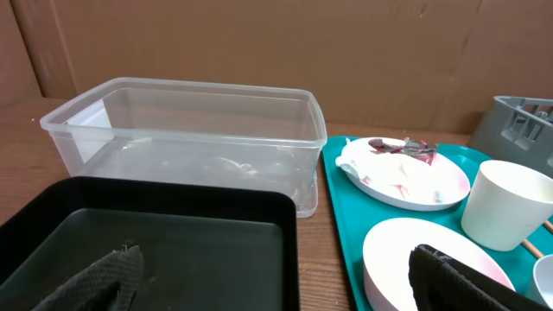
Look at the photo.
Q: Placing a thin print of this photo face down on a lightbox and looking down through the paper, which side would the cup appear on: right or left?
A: left
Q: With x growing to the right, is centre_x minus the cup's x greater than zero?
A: no
